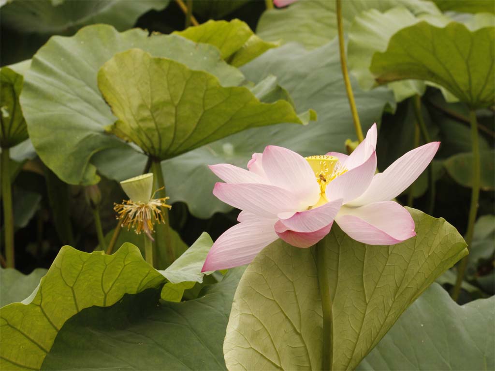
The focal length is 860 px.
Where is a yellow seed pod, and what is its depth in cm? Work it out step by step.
Location: (322, 164)
Endpoints: (309, 164), (335, 164)
Size in the image = 335 − 309 = 26 px
Physical size ≈ 2.3 cm
Distance from the camera = focal length × physical size / size in the image = 860 × 2.3 / 26 = 76.1 cm
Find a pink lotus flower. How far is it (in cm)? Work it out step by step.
Location: (313, 199)
Endpoints: (216, 241), (432, 158)
Size in the image = √((432 − 216)² + (241 − 158)²) = 231 px
Physical size ≈ 19.6 cm
Distance from the camera = focal length × physical size / size in the image = 860 × 19.6 / 231 = 73.0 cm
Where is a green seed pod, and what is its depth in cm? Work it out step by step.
Location: (138, 188)
Endpoints: (124, 191), (152, 183)
Size in the image = √((152 − 124)² + (191 − 183)²) = 29 px
Physical size ≈ 3.2 cm
Distance from the camera = focal length × physical size / size in the image = 860 × 3.2 / 29 = 94.9 cm
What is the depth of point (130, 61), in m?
1.133
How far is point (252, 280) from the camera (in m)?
0.741
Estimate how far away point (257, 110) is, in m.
1.153
